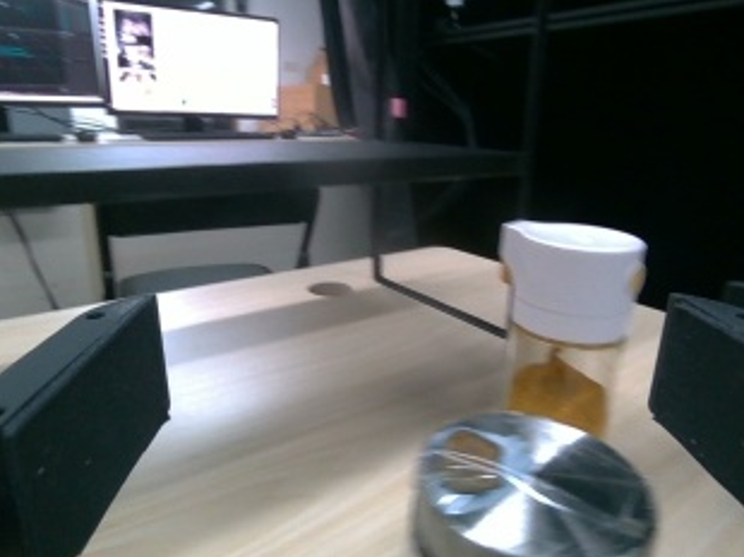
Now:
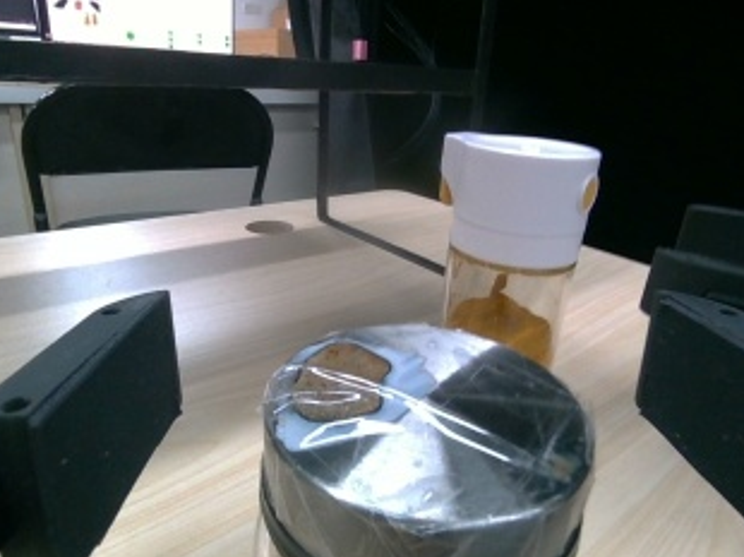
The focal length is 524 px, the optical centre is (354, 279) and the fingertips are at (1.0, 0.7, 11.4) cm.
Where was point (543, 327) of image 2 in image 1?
[598, 391]
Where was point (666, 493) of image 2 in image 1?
[723, 550]
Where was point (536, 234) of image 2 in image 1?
[589, 314]
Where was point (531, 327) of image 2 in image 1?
[587, 392]
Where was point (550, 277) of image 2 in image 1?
[604, 350]
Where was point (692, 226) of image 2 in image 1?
[732, 298]
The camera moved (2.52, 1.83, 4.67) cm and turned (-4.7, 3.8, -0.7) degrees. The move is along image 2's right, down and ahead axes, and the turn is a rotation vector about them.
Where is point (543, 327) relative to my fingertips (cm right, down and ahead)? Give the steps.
Match in image 1: (598, 391)
Lens distortion: small
Without the rotation = (598, 391) rotated by (4.7, -3.8, 0.7) degrees = (553, 347)
Parallax in y = 347 - 327 = 20 px
Pixels from centre = 347 - 279 = 68 px
Depth = (focal length × move down - pixels from centre × move ahead) / parallax = (524 × 1.83 - 68 × 4.67) / 20 = (958.92 - 317.56) / 20 = 641.36 / 20 = 32.1 cm
Right of the camera = (x - centre x) × depth / focal length = (543 - 354) × 32.1 / 524 = 11.6 cm
Down from the camera = (y - centre y) × depth / focal length = (327 - 279) × 32.1 / 524 = 2.9 cm
From the fingertips = (right, down, depth) - fingertips = (11.6, 2.9, 32.1) - (1.0, 0.7, 11.4) = (10.6, 2.2, 20.7) cm
Would closing now pinch that exact spot? no
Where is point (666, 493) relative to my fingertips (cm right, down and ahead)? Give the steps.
Match in image 1: (723, 550)
Lens distortion: small
Without the rotation = (723, 550) rotated by (4.7, -3.8, 0.7) degrees = (658, 492)
Parallax in x = 658 - 666 = -8 px, too small to triangulate
Depth ≈ 25.5 cm
Right of the camera = (x - centre x) × depth / focal length = (666 - 354) × 25.5 / 524 = 15.2 cm
Down from the camera = (y - centre y) × depth / focal length = (493 - 279) × 25.5 / 524 = 10.4 cm
From the fingertips = (right, down, depth) - fingertips = (15.2, 10.4, 25.5) - (1.0, 0.7, 11.4) = (14.2, 9.7, 14.1) cm
Would closing now pinch that exact spot? no
